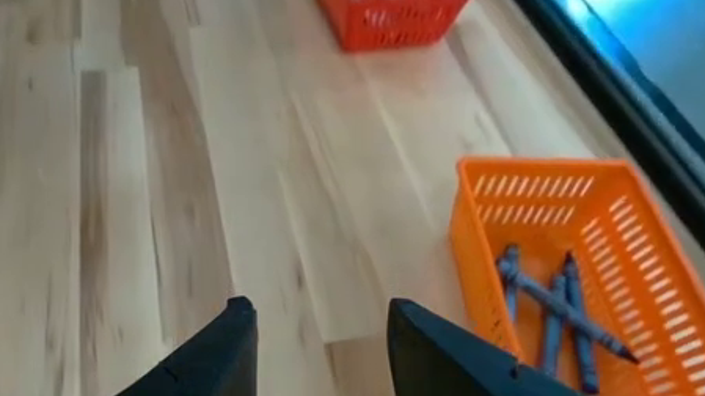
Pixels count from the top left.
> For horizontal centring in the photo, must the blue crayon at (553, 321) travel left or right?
left
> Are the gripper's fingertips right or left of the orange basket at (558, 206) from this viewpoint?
left
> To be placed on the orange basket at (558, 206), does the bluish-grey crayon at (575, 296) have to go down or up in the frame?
up
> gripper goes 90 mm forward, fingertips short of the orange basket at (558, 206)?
yes
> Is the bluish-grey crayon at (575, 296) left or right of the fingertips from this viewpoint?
right
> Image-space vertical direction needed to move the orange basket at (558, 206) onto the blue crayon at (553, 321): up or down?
down
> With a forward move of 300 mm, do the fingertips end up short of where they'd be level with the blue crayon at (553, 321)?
no
